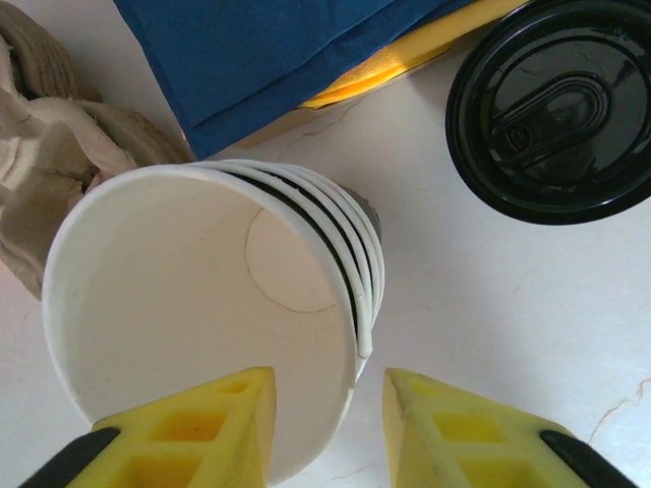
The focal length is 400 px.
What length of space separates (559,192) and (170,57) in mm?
196

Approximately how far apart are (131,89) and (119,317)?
8.55 inches

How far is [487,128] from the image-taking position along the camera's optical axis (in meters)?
0.182

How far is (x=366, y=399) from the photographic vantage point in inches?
11.20

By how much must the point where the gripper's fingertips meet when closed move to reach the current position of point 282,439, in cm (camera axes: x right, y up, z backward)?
(-1.4, -2.5, -2.4)

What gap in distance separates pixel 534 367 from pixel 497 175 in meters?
0.143

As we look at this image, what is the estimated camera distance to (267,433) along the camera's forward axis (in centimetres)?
8.3

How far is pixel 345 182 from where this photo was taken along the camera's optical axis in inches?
10.27

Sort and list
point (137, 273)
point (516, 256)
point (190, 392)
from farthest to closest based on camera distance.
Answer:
point (516, 256), point (137, 273), point (190, 392)

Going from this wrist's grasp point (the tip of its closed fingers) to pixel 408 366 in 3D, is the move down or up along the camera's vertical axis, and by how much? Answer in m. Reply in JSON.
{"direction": "down", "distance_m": 0.050}

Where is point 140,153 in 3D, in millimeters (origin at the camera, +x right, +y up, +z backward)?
(-96, 48, -209)

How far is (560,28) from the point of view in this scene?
157 millimetres

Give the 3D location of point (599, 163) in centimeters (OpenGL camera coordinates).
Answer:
(11.8, 3.4, -16.9)

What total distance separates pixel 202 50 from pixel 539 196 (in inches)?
6.84

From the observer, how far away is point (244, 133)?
200 millimetres

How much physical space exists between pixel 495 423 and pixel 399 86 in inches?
8.49

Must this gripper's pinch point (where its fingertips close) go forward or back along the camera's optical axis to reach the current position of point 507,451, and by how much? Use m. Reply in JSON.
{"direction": "back", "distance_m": 0.036}

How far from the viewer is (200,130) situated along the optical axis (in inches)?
7.94

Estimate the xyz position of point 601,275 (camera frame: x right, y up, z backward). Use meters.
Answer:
(0.164, -0.018, -0.233)

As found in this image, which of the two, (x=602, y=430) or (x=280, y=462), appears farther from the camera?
(x=602, y=430)

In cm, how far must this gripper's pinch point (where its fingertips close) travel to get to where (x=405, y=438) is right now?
2.7

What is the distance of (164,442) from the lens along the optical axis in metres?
0.060

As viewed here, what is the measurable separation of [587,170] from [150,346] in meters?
0.190

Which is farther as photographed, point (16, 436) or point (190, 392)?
point (16, 436)

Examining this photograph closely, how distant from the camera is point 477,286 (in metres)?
0.252

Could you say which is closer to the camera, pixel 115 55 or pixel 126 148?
pixel 126 148

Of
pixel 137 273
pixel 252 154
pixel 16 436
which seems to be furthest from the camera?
pixel 16 436
